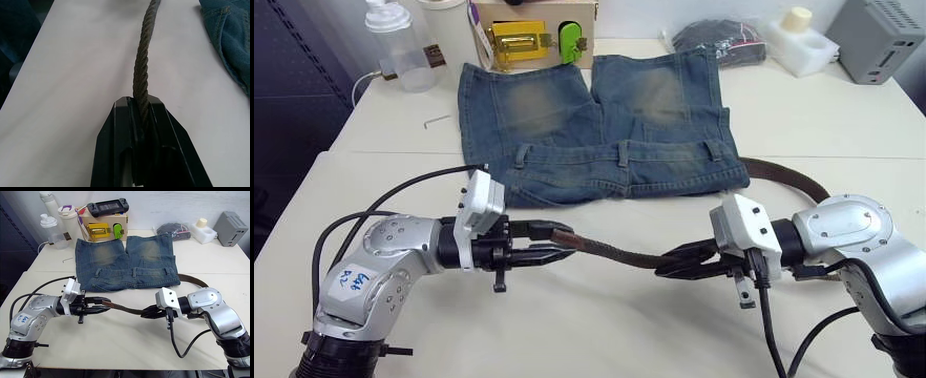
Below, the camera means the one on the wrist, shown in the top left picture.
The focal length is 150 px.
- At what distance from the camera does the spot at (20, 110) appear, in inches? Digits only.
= 6.6
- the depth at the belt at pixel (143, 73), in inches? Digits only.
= 3.0
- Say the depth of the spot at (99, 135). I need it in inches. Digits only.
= 2.5
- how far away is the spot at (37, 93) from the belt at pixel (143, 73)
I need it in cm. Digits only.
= 15.3
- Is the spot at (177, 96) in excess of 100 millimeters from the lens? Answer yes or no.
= Yes
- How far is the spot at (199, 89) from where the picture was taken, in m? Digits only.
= 0.195
